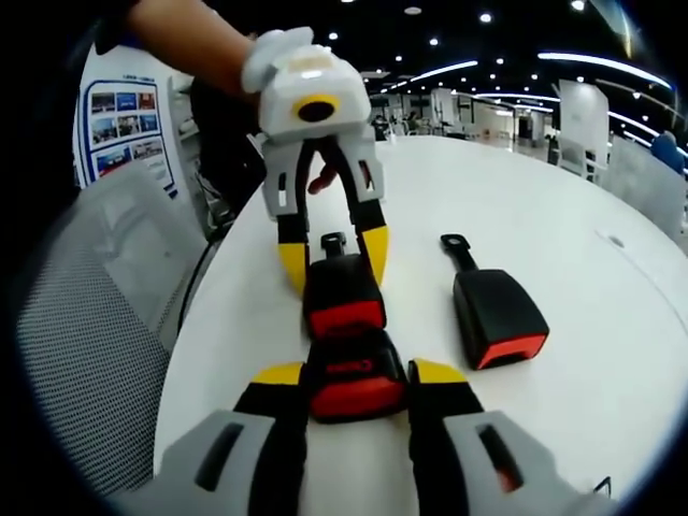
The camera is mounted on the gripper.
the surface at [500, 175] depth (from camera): 0.449 m
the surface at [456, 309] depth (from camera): 0.155 m
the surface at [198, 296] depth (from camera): 0.203 m
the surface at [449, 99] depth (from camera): 4.227 m
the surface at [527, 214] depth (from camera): 0.269 m
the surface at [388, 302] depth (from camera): 0.171 m
